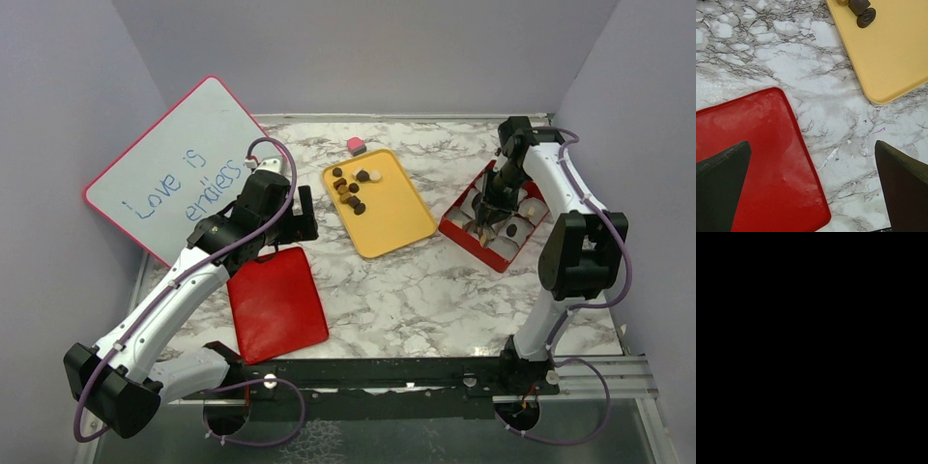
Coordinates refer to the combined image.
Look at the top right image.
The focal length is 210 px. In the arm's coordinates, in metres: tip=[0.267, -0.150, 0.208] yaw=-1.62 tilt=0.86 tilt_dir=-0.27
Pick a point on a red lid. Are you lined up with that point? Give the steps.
Red lid: at (736, 136)
Spot straight below the gripper: (786, 125)
Error right in the picture ~ -0.075 m
Error up in the picture ~ -0.014 m
Picture right, in the arm's axes = (cos(yaw), sin(yaw)) = (cos(-1.62), sin(-1.62)) = (-0.049, -0.999)
Picture up, in the arm's axes = (-sin(yaw), cos(yaw)) = (0.999, -0.049)
Move = error right * picture right + error up * picture up = -0.075 * (-0.049, -0.999) + (-0.014) * (0.999, -0.049) = (-0.010, 0.076) m
Goal = tip + move = (0.267, -0.150) + (-0.010, 0.076) = (0.257, -0.074) m
Distance to move = sqrt((-0.010)**2 + 0.076**2) = 0.077 m
Lined up (within 0.02 m)? 0.077 >= 0.02, so no
